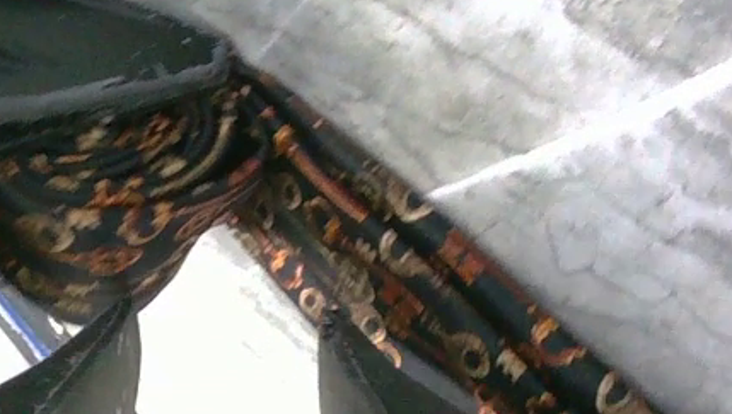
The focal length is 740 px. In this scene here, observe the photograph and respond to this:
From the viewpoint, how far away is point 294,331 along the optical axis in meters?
0.200

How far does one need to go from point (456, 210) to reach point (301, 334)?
0.080 meters

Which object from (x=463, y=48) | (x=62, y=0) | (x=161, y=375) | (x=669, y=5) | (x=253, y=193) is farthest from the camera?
(x=161, y=375)

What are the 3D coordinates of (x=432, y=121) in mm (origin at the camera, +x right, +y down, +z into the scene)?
(11, -14, 128)

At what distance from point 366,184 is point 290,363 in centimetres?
8.9

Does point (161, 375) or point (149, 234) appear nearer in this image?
point (149, 234)

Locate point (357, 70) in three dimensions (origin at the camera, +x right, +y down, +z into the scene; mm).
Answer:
(-2, -24, 133)

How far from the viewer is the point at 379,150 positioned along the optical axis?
0.460 feet

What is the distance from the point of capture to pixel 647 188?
0.358 feet

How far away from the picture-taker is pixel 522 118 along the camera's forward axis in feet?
0.380

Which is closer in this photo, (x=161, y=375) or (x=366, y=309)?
(x=366, y=309)

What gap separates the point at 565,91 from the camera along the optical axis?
0.109m

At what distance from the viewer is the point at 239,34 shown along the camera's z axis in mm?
149

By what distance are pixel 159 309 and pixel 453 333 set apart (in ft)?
0.498

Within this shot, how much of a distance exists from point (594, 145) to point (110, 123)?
0.083 m

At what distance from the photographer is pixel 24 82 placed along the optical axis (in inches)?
4.97

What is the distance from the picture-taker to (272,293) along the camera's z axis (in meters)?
0.199

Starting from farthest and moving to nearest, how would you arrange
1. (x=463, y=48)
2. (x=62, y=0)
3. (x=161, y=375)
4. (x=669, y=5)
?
(x=161, y=375)
(x=62, y=0)
(x=463, y=48)
(x=669, y=5)

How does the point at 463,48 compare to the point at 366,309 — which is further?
the point at 366,309

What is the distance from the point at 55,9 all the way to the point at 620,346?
120 millimetres

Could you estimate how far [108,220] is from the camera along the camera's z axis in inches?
5.07

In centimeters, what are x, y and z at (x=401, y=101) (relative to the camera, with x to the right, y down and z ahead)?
(0.6, -1.8, 13.0)
